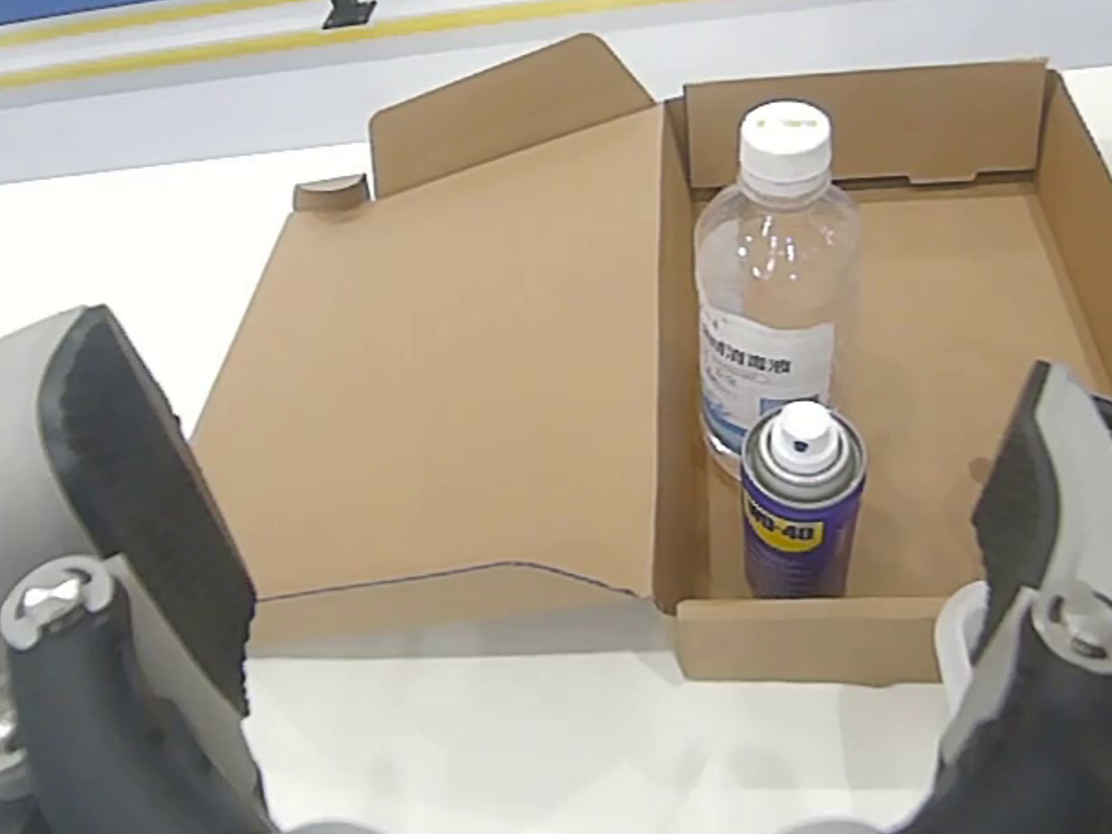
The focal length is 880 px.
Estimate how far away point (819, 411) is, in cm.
29.8
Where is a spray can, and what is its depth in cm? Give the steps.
Pixel: (805, 486)
Endpoints: (742, 500), (861, 500)
Span in the image = 861 - 742 = 119 px
Physical span ≈ 4.1 cm
Depth = focal length × physical span / span in the image = 880 × 4.1 / 119 = 30.3 cm
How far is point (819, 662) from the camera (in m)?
0.330
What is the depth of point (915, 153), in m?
0.508
